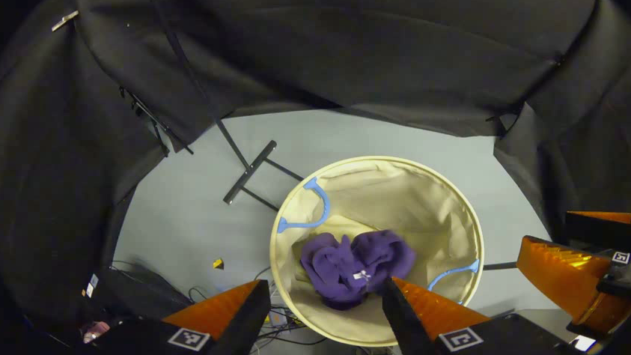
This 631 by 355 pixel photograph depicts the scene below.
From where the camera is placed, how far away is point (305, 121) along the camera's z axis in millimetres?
931

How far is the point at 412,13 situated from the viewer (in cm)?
39.1

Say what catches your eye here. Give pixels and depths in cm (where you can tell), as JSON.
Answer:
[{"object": "pale floor", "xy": [184, 214], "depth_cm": 78.3}, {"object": "hamper", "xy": [474, 230]}, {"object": "garment", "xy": [357, 267]}]

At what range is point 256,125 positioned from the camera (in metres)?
0.93

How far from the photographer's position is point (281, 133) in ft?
2.99

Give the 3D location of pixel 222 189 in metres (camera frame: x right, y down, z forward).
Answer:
(-0.338, 0.048, 0.826)

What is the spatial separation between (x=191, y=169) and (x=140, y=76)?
45.5 centimetres

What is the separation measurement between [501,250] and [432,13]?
1006mm

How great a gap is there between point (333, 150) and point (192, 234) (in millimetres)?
629

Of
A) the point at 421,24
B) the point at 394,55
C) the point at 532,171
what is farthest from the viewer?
the point at 532,171

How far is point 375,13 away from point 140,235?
1125 mm

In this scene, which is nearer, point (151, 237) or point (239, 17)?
point (239, 17)

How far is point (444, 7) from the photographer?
34.6 cm

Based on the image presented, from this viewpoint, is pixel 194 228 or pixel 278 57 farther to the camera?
pixel 194 228

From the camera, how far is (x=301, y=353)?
59.5cm

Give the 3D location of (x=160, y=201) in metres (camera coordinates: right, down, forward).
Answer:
(-0.612, 0.107, 0.800)

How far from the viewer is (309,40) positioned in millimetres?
519

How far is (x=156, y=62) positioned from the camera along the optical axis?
0.56 meters
